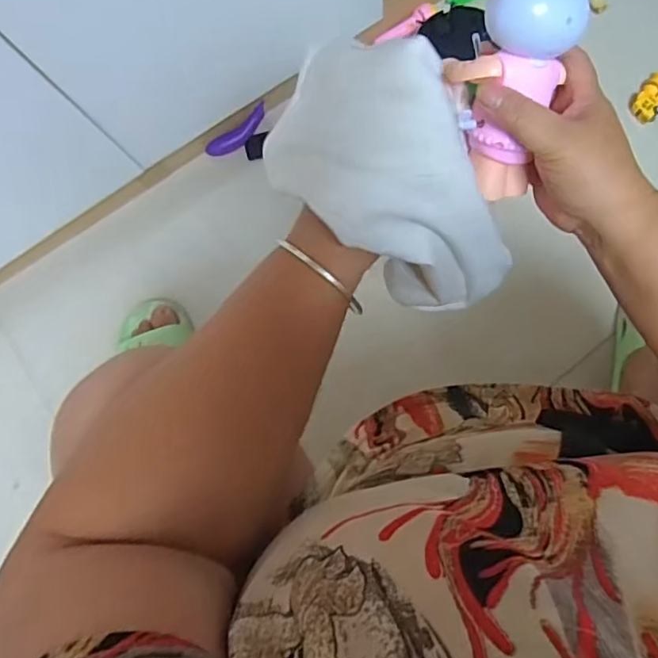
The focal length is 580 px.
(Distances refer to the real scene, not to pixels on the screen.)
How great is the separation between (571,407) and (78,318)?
0.70m

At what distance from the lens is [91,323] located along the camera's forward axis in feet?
2.97

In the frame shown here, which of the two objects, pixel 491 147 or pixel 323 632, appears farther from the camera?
pixel 491 147

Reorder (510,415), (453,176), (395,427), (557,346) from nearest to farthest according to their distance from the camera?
(453,176), (510,415), (395,427), (557,346)

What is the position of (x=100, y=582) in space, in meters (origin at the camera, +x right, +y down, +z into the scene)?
(-0.099, 0.109, 0.292)

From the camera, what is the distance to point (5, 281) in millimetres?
870

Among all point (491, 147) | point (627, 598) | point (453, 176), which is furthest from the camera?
point (491, 147)

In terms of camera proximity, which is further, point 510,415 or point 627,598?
point 510,415

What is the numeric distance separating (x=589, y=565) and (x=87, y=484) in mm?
245

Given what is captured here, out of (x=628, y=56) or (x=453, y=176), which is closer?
(x=453, y=176)

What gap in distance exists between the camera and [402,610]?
25.2cm

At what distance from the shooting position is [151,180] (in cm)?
85.9

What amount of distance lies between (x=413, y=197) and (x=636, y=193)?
0.432ft

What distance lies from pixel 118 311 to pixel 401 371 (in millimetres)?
431

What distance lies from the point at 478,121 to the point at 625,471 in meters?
0.21

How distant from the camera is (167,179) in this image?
0.87 m

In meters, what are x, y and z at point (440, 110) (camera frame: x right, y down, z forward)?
(0.060, -0.118, 0.291)

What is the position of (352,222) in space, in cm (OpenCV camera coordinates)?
(1.2, -5.5, 29.0)

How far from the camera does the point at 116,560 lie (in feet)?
0.99

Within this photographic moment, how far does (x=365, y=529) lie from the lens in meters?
0.30

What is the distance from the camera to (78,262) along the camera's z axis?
884 millimetres

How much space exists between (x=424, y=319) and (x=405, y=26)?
47.2cm

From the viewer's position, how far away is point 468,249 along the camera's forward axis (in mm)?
333
